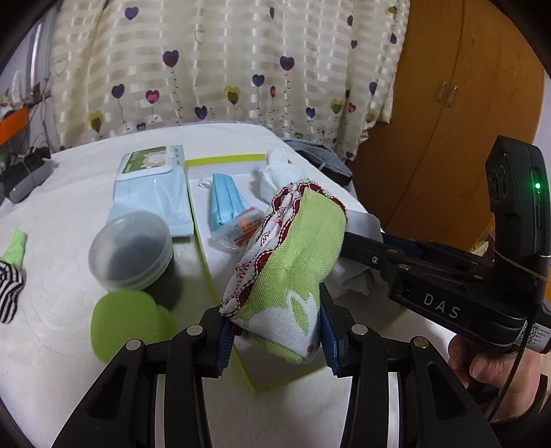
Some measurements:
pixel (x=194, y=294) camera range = 17 cm.
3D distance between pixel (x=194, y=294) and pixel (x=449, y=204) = 91 cm.
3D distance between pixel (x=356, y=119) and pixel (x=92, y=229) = 100 cm.
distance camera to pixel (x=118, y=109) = 43 cm.
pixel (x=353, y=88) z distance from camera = 72 cm.
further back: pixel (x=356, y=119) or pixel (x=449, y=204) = Pixel (x=356, y=119).
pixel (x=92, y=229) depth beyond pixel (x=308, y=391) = 6 cm.
